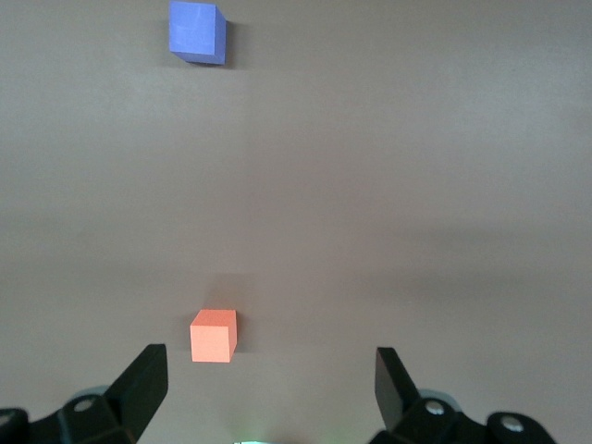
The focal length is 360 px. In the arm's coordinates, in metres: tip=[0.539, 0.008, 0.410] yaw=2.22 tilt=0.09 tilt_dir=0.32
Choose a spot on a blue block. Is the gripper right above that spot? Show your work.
Blue block: at (196, 23)
Where the gripper would land: (296, 209)
Offset right in the picture ≈ -0.123 m
Offset up in the picture ≈ 0.253 m
Picture right, in the arm's axes = (cos(yaw), sin(yaw)) = (cos(2.22), sin(2.22)) = (-0.605, 0.797)
Picture up, in the arm's axes = (-sin(yaw), cos(yaw)) = (-0.797, -0.605)
Move = offset right · picture right + offset up · picture up = -0.123 · (-0.605, 0.797) + 0.253 · (-0.797, -0.605) = (-0.127, -0.251) m
Goal = tip + move = (0.539, 0.008) + (-0.127, -0.251) = (0.412, -0.243) m
Distance to move = √((-0.127)² + (-0.251)²) = 0.281 m
Lined up (within 0.02 m)? 0.281 ≥ 0.02, so no
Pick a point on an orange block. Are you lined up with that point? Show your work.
Orange block: at (213, 327)
Where the gripper would land: (296, 209)
Offset right in the picture ≈ -0.129 m
Offset up in the picture ≈ -0.177 m
Picture right, in the arm's axes = (cos(yaw), sin(yaw)) = (cos(2.22), sin(2.22)) = (-0.605, 0.797)
Picture up, in the arm's axes = (-sin(yaw), cos(yaw)) = (-0.797, -0.605)
Move = offset right · picture right + offset up · picture up = -0.129 · (-0.605, 0.797) + (-0.177) · (-0.797, -0.605) = (0.219, 0.004) m
Goal = tip + move = (0.539, 0.008) + (0.219, 0.004) = (0.758, 0.012) m
Distance to move = √(0.219² + 0.004²) = 0.219 m
Lined up (within 0.02 m)? 0.219 ≥ 0.02, so no
